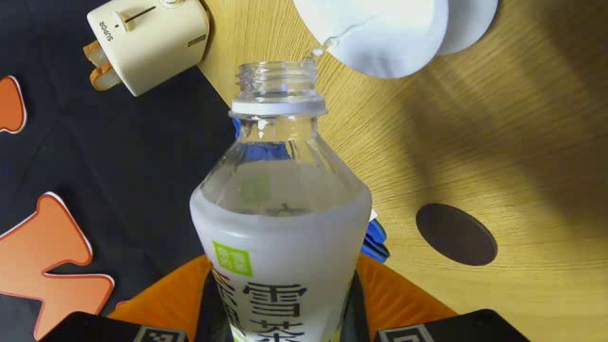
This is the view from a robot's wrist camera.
[INFO] estimated 3D distance, pixel (255, 341) to pixel (296, 224): 7.1 centimeters
[INFO] real distance pixel (430, 104) to pixel (211, 329): 15.8 centimeters
[INFO] pixel (255, 341) distance to camera: 10.4 centimeters
